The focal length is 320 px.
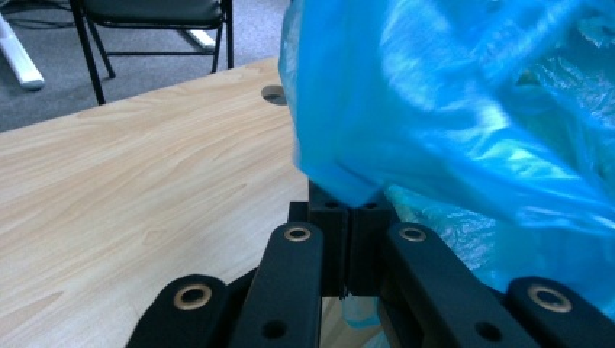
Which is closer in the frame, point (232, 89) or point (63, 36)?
point (232, 89)

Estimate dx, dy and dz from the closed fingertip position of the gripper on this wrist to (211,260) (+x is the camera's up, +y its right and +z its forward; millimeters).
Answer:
(-68, -94, 163)

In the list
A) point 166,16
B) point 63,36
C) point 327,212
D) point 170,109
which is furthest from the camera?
point 63,36

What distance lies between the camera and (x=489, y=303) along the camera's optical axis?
0.173 feet

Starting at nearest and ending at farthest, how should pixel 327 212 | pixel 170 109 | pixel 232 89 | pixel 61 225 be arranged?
1. pixel 327 212
2. pixel 61 225
3. pixel 170 109
4. pixel 232 89

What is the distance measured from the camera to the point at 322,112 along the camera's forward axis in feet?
0.317

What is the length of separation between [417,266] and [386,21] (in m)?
0.066

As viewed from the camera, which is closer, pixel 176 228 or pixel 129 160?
pixel 176 228

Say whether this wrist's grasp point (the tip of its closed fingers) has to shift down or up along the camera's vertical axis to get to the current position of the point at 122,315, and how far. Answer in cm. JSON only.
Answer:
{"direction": "down", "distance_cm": 9.9}

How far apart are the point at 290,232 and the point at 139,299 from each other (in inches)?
8.93

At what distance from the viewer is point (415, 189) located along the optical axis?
0.315ft

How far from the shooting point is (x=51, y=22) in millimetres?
1505

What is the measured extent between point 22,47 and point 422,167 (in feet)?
6.098

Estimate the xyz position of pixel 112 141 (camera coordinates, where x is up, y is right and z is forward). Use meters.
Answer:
(0.036, -0.212, 0.339)

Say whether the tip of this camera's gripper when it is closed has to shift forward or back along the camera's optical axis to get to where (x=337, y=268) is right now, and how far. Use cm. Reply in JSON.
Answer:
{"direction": "back", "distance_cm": 3.0}

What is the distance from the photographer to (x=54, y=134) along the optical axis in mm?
329

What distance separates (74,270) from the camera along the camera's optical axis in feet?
0.813

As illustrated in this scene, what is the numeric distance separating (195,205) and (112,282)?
0.094 meters

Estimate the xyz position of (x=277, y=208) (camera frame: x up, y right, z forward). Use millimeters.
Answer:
(-35, -31, 327)

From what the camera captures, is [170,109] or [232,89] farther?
[232,89]

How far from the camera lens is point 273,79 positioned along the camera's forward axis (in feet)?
1.580

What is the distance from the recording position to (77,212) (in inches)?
10.99

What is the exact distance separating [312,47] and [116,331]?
0.246 meters

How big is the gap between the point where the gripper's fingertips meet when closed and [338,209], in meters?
0.031

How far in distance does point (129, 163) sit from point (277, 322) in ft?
1.086

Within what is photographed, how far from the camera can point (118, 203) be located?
29.3 cm

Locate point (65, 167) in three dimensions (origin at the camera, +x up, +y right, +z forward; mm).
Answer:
(7, -237, 306)
